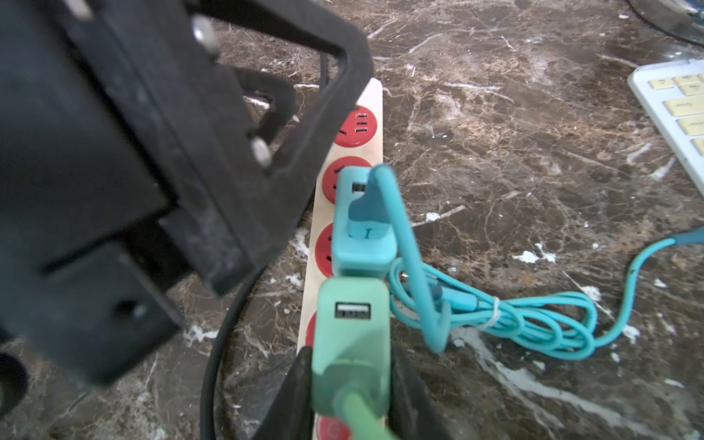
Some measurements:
With y measured upward from the image's bottom edge, which of the beige power strip at [370, 110] or the green charger at [352, 327] comes first when sorting by y ascending? -> the green charger
Which of the green charger at [352, 327] or the beige power strip at [370, 110] could a straight wire from the camera reach only using the longer length? -> the beige power strip
A laser rangefinder at the camera fires one pulse that strikes both the beige power strip at [370, 110] and the green charger at [352, 327]. Does the reflection off the beige power strip at [370, 110] come back later? -> yes
